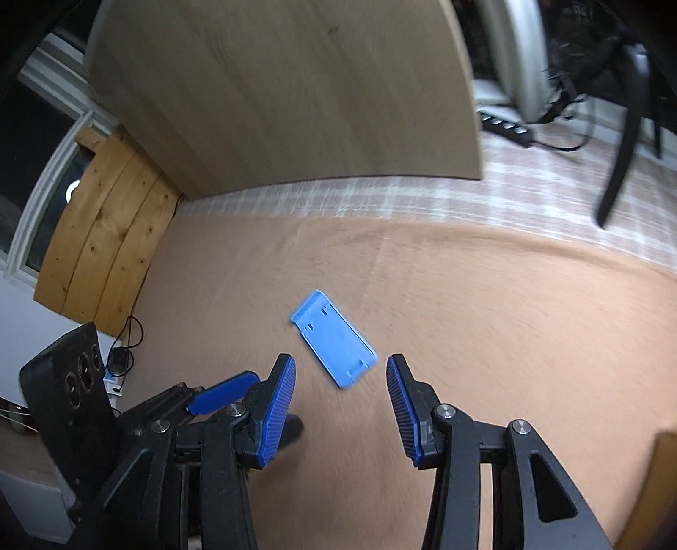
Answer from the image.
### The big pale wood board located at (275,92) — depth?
21.9 cm

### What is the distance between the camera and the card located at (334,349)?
19.7 cm

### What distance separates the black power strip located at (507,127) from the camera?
18.7 cm

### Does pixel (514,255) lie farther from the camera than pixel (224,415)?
yep

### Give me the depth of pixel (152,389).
32.7 cm

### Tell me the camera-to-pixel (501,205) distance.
16.9 cm

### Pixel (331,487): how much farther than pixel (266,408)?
8.0 cm

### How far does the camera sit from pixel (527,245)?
15.0 cm

